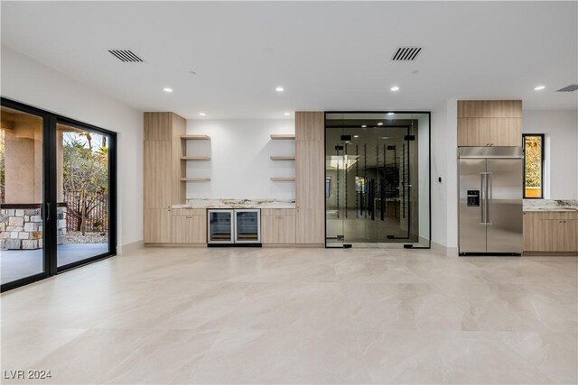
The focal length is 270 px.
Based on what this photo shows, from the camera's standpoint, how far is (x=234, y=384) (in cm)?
182

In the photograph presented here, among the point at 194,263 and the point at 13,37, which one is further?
the point at 194,263

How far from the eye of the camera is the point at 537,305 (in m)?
3.09

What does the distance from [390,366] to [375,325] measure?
0.62 meters

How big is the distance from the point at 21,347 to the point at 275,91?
15.1 feet

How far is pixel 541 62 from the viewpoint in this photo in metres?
3.85

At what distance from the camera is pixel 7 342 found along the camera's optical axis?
2.32 meters

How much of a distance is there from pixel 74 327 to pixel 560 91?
8.02 meters

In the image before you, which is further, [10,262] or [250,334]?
[10,262]

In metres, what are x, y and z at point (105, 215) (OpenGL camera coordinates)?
(-3.81, -0.49, -5.63)

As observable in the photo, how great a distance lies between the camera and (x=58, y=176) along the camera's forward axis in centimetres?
470

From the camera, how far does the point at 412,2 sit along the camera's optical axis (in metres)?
2.60

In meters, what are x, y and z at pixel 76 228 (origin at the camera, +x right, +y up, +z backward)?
(-4.30, -0.73, -5.48)

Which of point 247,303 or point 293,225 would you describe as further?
point 293,225

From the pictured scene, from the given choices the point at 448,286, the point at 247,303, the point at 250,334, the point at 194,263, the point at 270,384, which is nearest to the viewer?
the point at 270,384

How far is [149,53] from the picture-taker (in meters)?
3.60

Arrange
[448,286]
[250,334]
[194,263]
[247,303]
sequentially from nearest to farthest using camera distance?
[250,334] → [247,303] → [448,286] → [194,263]

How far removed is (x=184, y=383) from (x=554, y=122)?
27.7 ft

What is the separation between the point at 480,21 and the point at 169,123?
593cm

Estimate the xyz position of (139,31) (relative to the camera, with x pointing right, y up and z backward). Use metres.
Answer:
(-1.70, 1.83, -3.08)

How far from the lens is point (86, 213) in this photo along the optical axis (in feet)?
18.1

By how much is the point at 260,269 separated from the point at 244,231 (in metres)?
1.99

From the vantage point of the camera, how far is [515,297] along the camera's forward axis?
130 inches
